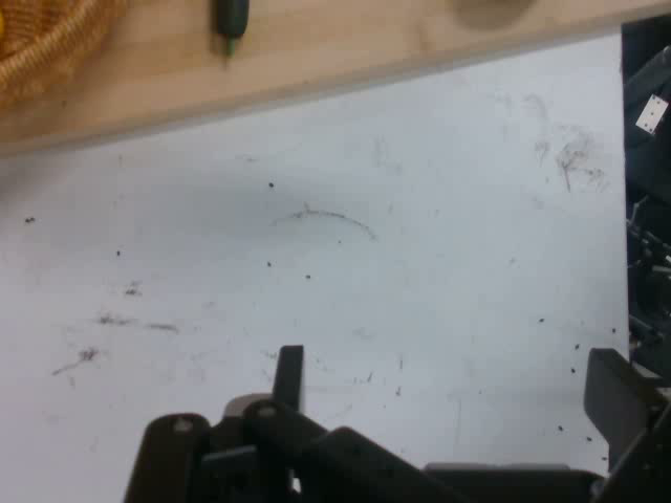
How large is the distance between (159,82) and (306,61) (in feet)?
0.307

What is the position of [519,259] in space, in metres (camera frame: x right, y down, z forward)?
(0.116, 0.005, 0.401)

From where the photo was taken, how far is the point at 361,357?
1.276ft

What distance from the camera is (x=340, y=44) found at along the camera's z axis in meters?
0.411

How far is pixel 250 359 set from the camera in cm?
38.6

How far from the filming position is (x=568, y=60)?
0.420 m

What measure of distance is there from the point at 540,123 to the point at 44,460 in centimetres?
36.8

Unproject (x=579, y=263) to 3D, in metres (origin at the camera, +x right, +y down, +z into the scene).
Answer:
(0.153, 0.008, 0.403)

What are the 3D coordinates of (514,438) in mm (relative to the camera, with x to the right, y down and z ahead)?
(108, 114, 387)

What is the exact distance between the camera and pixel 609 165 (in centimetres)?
41.2

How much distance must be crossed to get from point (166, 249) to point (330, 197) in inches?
4.22

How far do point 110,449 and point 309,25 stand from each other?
28.9 centimetres

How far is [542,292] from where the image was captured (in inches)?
15.72

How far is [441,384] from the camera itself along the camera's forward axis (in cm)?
38.9

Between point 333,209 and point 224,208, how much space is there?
6.8 centimetres

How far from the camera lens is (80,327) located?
0.384 m

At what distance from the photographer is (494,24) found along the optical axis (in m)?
0.415

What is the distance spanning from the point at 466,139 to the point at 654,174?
0.462 metres
